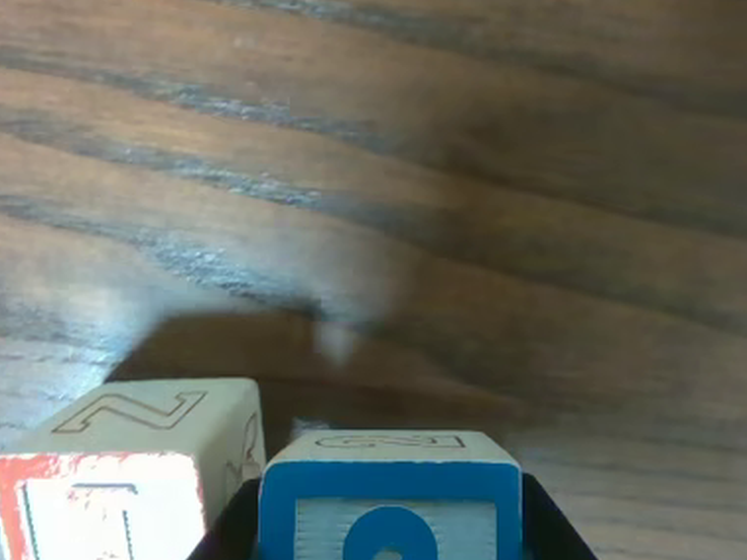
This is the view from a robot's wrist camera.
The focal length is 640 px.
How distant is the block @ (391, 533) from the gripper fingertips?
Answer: 0.8in
